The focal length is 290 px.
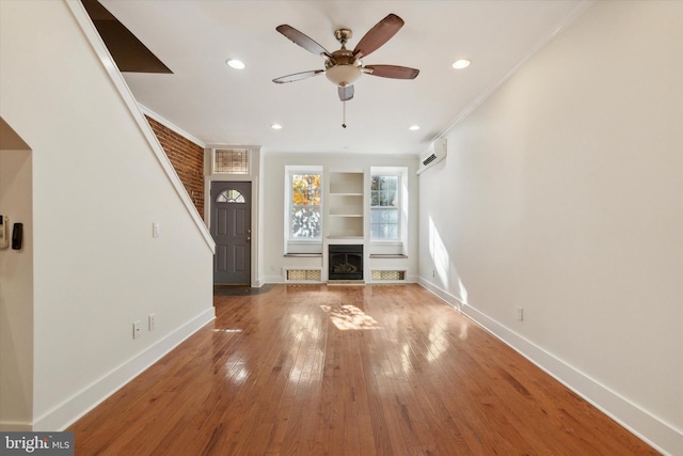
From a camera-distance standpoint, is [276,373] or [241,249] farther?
[241,249]

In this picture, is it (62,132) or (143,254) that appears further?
(143,254)

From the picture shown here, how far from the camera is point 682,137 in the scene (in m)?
1.39

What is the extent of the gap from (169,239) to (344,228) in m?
4.08

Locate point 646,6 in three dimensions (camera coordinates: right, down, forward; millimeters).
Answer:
(1669, -1210, 1566)

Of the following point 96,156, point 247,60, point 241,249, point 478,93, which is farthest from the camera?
point 241,249

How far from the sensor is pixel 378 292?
17.1 ft

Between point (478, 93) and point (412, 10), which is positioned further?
point (478, 93)

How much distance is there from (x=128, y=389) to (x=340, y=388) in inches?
58.5

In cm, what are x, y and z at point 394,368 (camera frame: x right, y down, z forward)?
(42, 113, 230)

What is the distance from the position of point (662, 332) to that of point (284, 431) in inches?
80.7

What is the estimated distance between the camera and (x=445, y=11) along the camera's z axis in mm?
2016

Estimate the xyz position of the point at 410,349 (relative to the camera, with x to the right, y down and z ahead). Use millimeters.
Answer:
(644, 1138, 2676)

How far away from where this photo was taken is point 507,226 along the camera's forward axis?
9.20 ft

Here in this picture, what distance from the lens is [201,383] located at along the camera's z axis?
81.6 inches

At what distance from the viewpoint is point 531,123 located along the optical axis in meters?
2.46

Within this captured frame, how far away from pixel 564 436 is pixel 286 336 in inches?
90.2

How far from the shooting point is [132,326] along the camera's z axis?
2.19 m

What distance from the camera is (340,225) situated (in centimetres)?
640

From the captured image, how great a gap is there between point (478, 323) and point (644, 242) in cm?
209

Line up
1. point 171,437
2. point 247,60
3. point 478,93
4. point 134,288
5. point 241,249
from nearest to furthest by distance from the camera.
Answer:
point 171,437
point 134,288
point 247,60
point 478,93
point 241,249

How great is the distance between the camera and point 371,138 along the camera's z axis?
4898 millimetres

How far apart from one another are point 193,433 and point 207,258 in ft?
7.23
